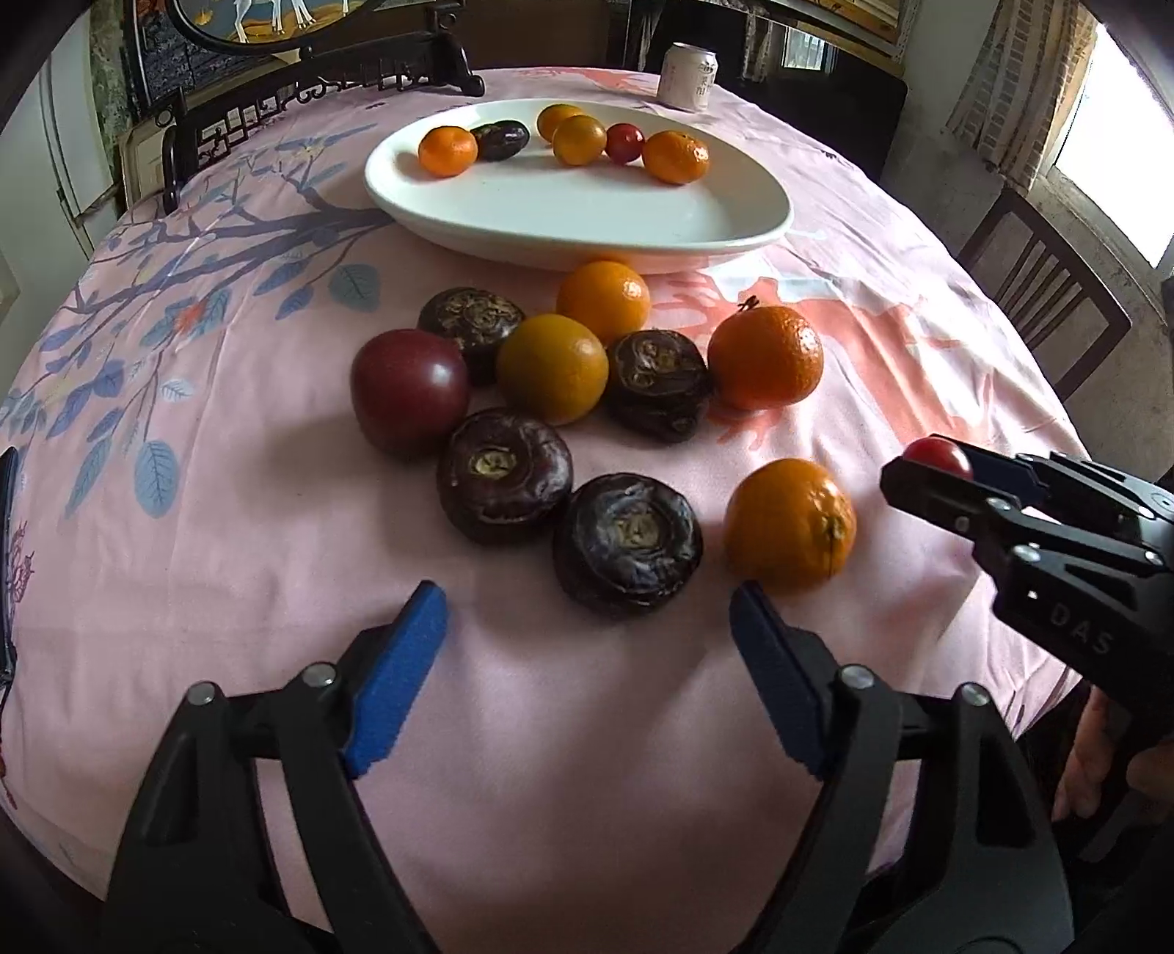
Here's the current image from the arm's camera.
Across the image, toward the dark wrinkled fruit at pixel x=628, y=544, which way does the red tomato at pixel x=940, y=453 need to go? Left or right?
left
To reach the red tomato at pixel x=940, y=453, which vertical direction in the picture must the white plate at pixel x=588, y=213 travel?
down
Answer right or left: where is the plum-coloured fruit at pixel x=409, y=391 relative to the dark wrinkled fruit at pixel x=628, y=544 in the photo?
left
To bring the red tomato at pixel x=940, y=453 to the white plate at pixel x=588, y=213, is the motion to the right or to the left in the image?
left
Is the red tomato at pixel x=940, y=453 a place that the white plate at pixel x=588, y=213 reaches by moving closer to the camera or farther from the camera?
closer
Which way must the white plate at pixel x=588, y=213 move to reach the orange at pixel x=791, y=523, left or right?
right
